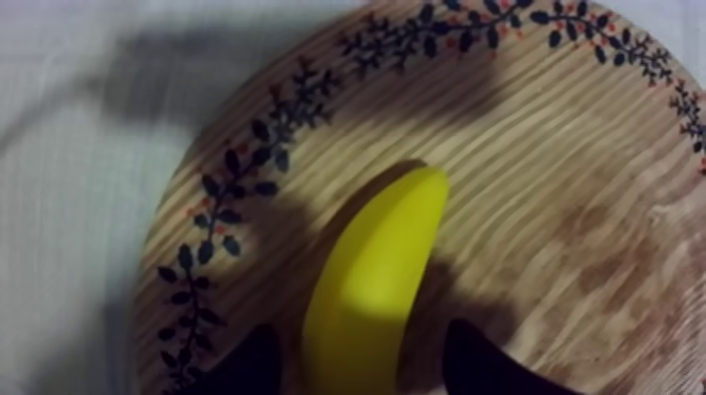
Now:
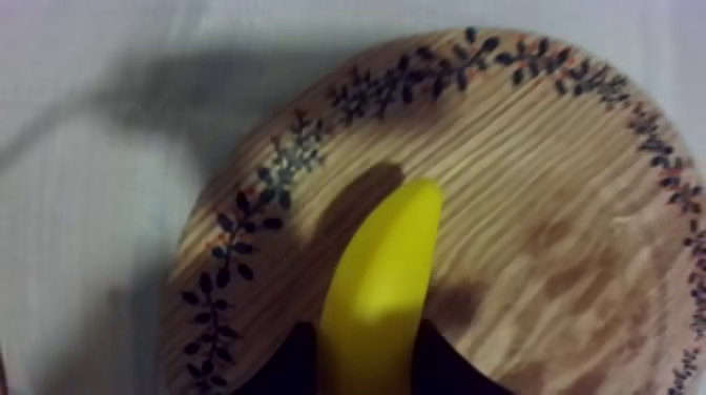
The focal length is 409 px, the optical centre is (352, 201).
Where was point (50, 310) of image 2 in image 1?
[20, 282]
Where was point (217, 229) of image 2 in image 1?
[202, 193]
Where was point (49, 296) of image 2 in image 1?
[20, 266]
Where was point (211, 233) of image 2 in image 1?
[194, 198]
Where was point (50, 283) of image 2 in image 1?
[21, 251]
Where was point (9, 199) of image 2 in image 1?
out of view
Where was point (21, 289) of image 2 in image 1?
out of view
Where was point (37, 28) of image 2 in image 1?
out of view
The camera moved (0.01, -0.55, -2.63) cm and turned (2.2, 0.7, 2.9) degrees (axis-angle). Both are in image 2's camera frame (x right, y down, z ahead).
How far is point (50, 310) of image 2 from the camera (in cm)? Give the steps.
Same point in image 1: (20, 282)
Lens distortion: too large to triangulate
Depth by eye ≈ 17.8 cm
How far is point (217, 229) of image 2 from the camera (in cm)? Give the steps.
Same point in image 1: (202, 193)
Lens distortion: too large to triangulate
Depth by eye ≈ 18.5 cm
